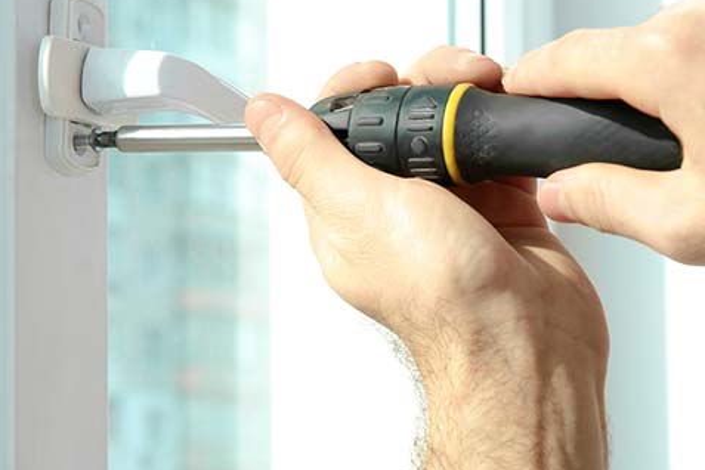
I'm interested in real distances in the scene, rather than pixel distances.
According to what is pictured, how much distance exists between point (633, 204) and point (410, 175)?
0.30ft

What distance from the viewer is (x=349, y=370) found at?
2.80ft

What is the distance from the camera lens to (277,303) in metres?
0.80

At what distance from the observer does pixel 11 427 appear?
558mm

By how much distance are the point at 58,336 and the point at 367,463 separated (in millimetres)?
336

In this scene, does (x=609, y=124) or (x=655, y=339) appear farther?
(x=655, y=339)

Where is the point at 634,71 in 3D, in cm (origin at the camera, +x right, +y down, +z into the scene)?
(11, -6, 47)

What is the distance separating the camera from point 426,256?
0.51 metres

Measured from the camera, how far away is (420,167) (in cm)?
51

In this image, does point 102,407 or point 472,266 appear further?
point 102,407

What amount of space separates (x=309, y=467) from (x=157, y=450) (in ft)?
0.54

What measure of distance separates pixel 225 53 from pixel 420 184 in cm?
27

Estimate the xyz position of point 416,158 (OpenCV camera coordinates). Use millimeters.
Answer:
(25, -30, 503)

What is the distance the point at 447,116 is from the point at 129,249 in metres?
0.24

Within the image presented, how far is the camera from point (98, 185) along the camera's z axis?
62 centimetres

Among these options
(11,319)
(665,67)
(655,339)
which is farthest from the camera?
(655,339)

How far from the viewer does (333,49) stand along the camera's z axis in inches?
32.8

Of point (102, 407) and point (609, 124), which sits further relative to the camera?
point (102, 407)

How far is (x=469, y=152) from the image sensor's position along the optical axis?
19.5 inches

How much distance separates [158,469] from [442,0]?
49cm

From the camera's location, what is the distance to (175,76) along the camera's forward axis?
0.59 m

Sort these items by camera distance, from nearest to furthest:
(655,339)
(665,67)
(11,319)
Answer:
(665,67), (11,319), (655,339)

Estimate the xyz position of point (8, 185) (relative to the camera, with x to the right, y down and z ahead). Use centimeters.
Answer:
(-15, -2, 56)
